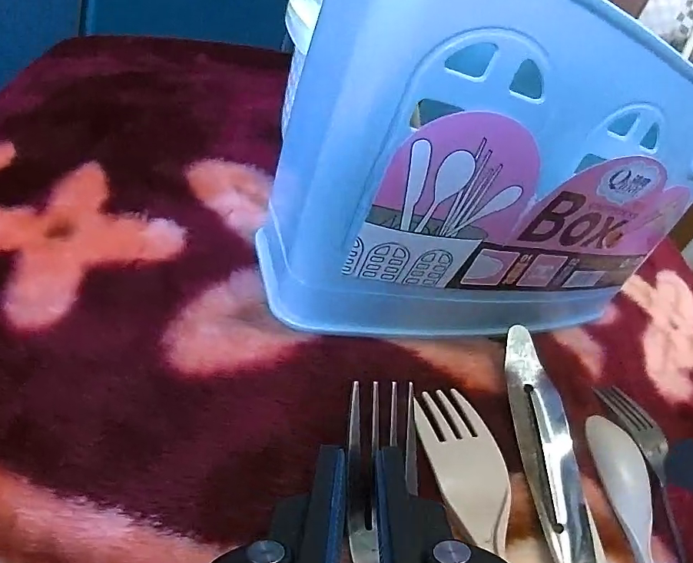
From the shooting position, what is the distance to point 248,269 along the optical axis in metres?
0.18

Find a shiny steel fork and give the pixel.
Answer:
[378,426]

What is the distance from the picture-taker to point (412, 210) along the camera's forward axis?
0.456 ft

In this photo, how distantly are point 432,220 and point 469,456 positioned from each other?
2.93 inches

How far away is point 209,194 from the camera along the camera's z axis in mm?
211

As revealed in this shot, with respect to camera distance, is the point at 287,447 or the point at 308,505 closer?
the point at 308,505

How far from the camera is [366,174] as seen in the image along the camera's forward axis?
13.0cm

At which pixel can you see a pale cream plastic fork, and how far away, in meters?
(462, 465), 0.134 meters

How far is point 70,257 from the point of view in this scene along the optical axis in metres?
0.16

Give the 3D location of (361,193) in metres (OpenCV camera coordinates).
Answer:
(0.004, -0.025, 0.134)

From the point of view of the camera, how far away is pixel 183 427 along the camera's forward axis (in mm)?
123

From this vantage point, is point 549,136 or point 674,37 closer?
point 549,136

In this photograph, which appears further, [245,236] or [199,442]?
[245,236]

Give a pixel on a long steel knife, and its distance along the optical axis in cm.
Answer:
(539,434), 14.9 cm

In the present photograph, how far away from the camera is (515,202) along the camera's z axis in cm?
14.3

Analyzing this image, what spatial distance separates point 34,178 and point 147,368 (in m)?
0.12

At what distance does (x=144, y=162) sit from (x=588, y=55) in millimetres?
195

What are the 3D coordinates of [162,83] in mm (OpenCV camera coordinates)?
(-121, -134, 279)

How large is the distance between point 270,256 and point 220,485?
0.305ft

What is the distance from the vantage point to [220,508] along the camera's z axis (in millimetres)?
109

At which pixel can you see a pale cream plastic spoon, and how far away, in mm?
[624,476], 148 mm
